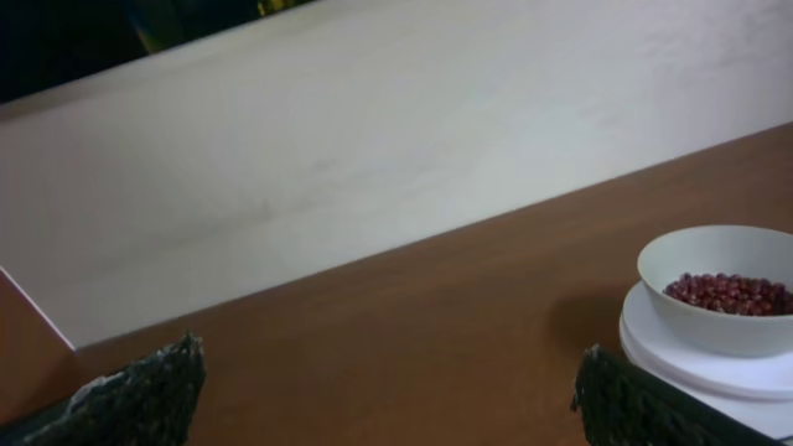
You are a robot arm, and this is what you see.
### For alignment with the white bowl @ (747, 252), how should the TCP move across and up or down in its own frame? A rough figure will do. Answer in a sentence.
It's 0.29 m right and 0.10 m down in the gripper's frame.

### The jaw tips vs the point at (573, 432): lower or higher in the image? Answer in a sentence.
In the image, the jaw tips appear higher than the point at (573, 432).

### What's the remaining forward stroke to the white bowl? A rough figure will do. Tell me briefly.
About 0.22 m, forward only.

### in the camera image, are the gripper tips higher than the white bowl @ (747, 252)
No.

